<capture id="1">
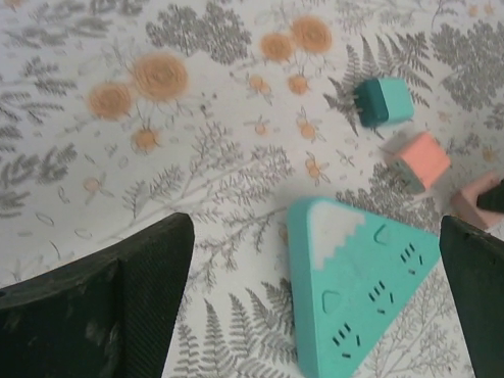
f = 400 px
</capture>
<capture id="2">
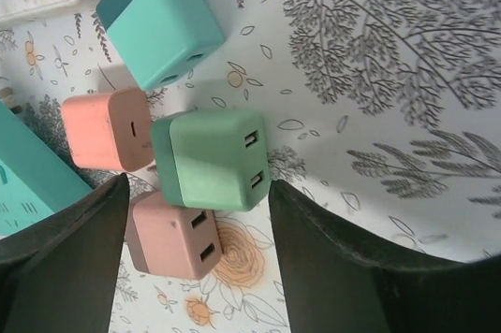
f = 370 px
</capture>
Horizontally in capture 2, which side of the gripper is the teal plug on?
left
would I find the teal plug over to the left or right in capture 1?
right
